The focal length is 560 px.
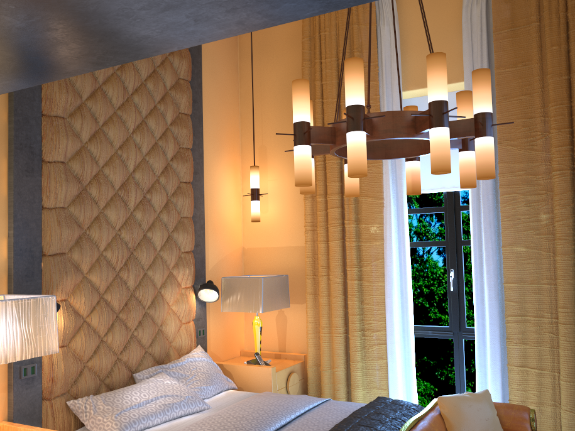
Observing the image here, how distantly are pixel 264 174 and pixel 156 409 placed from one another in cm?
263

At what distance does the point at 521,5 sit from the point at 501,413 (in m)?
3.00

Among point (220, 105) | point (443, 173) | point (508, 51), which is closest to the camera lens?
point (443, 173)

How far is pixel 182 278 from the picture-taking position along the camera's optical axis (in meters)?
4.55

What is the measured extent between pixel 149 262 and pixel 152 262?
0.05 meters

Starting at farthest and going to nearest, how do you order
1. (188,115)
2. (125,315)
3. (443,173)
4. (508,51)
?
(188,115) > (508,51) > (125,315) > (443,173)

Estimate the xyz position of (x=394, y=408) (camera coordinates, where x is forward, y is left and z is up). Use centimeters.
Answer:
(361, -70, -125)

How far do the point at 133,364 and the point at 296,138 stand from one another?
87.6 inches

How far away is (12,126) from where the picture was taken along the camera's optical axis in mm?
3294

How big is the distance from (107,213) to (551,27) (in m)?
3.51

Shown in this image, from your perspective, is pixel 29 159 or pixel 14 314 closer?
pixel 14 314

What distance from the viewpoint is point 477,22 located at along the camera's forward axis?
14.8 feet

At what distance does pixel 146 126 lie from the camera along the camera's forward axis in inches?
168

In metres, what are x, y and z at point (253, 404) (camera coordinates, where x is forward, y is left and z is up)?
(3.70, 0.23, -1.26)

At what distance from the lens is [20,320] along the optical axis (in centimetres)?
266

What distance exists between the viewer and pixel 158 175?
439cm

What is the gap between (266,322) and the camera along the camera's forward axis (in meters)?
5.39

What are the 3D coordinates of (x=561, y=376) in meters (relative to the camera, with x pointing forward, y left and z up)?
(4.01, -1.97, -1.15)

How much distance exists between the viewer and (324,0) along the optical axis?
1.12m

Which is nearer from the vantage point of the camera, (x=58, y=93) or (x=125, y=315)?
(x=58, y=93)

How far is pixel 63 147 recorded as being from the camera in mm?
3548

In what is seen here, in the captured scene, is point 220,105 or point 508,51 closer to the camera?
point 508,51

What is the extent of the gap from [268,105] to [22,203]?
2.79m
